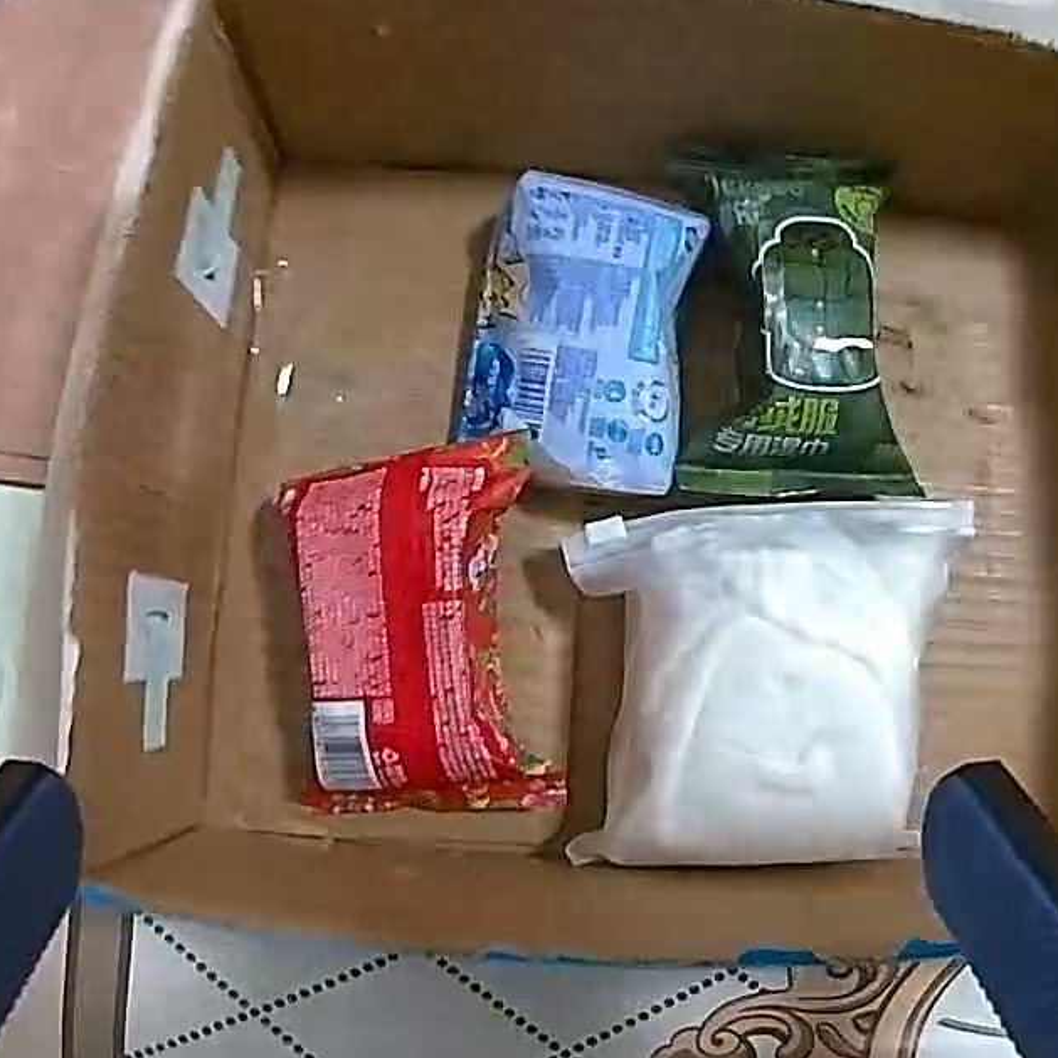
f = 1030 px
Q1. Were this image turned on its side clockwise, would the green packet at (x=793, y=217) be shown below or above the blue packet at (x=587, y=269)?
A: above
B: below
A1. B

Q2. Moving the blue packet at (x=587, y=269) only sideways to close the gap with the green packet at (x=793, y=217), does it go right or left?
A: left
B: right
A2. B

